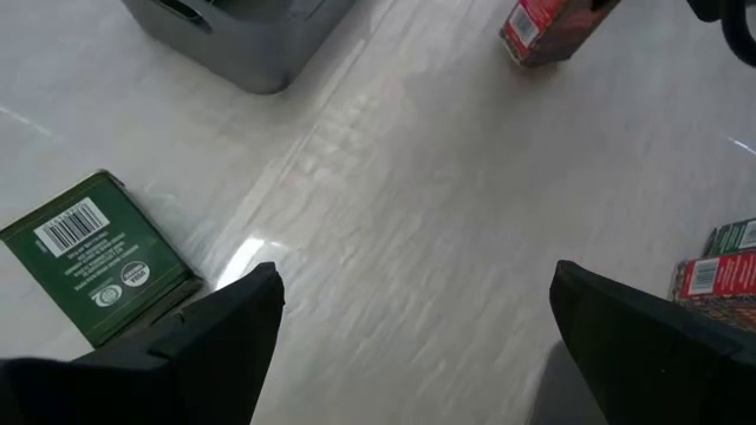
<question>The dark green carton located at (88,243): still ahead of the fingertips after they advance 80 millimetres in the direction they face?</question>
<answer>Yes.</answer>
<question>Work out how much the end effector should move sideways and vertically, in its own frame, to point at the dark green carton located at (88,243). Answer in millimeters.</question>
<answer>left: 174, then down: 30</answer>
